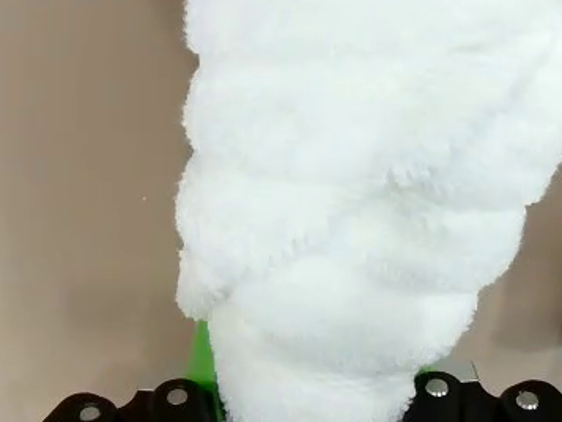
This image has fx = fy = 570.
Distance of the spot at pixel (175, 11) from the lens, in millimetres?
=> Its depth is about 144 mm.
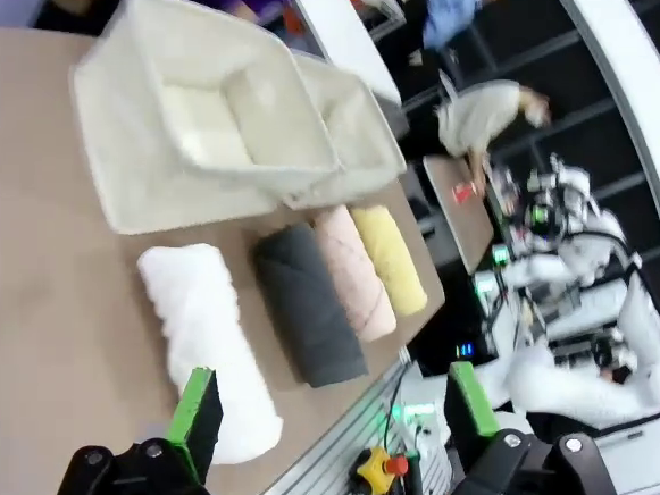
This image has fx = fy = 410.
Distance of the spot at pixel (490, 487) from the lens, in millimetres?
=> Its depth is about 76 mm.
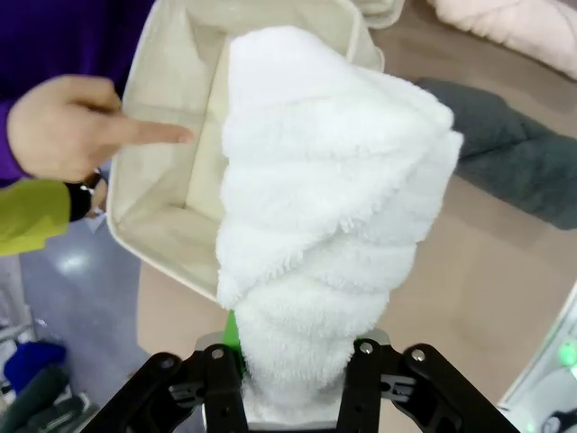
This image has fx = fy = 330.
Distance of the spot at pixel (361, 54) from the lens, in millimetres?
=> Its depth is about 232 mm.
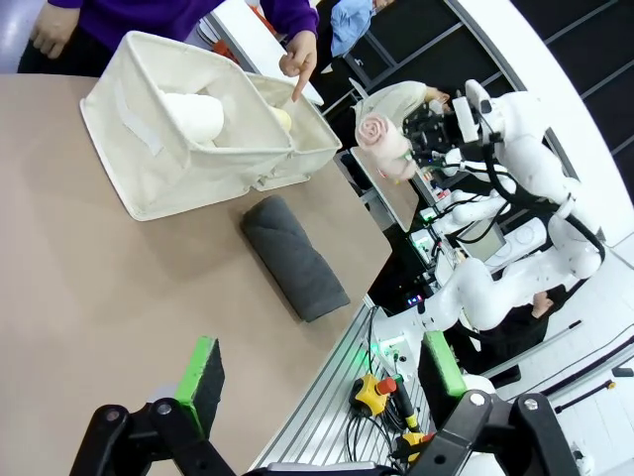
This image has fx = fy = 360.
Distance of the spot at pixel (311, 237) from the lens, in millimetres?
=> Its depth is about 773 mm.
